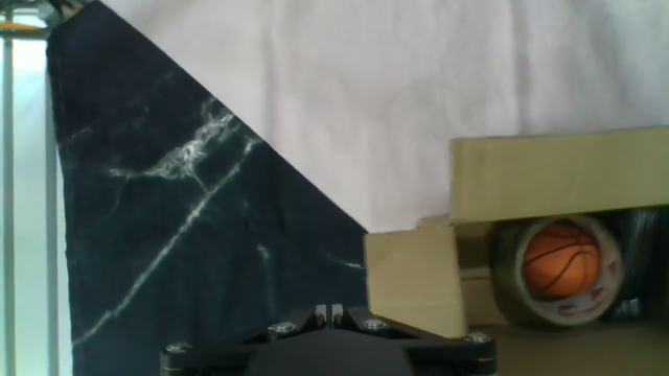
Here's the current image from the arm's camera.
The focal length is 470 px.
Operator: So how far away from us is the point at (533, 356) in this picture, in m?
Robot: That's 0.339 m.
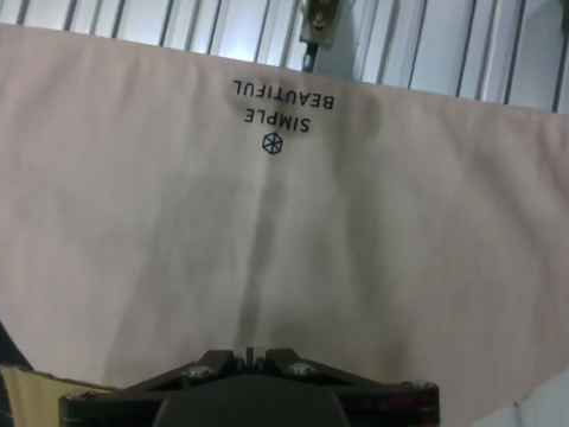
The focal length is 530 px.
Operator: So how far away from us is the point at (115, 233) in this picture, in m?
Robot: That's 0.414 m.
